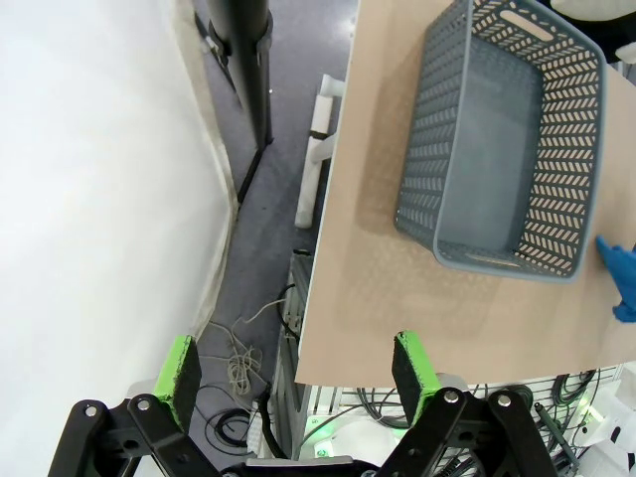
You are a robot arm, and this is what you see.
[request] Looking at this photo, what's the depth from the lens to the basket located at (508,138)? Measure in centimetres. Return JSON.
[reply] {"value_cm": 43.3}
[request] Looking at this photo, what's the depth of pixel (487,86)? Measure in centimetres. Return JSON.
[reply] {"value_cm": 41.4}
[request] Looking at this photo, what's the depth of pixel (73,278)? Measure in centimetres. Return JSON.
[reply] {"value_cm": 33.4}
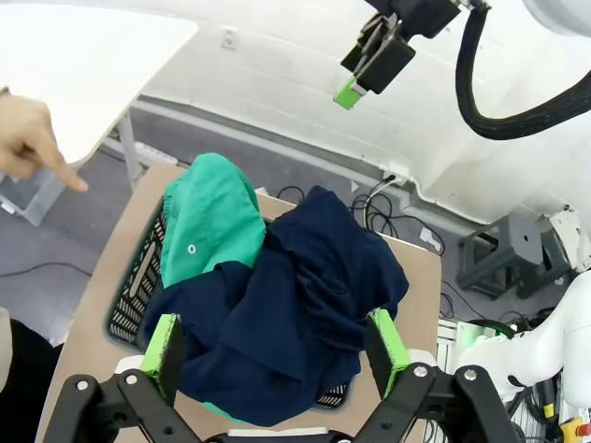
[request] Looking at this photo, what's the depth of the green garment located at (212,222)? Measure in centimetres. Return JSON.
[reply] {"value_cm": 36.9}
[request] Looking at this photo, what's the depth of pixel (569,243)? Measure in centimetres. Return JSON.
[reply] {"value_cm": 145.8}
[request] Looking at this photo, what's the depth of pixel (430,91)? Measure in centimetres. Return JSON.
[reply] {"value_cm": 134.8}
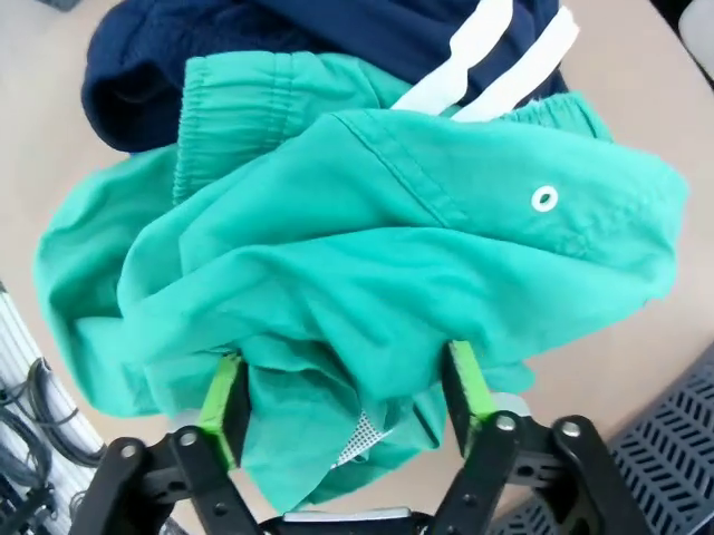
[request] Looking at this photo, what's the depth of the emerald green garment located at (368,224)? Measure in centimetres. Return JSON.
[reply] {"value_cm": 13.3}
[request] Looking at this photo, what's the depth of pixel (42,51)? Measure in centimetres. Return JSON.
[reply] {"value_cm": 25.4}
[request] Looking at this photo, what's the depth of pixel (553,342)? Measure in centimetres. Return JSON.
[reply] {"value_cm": 13.7}
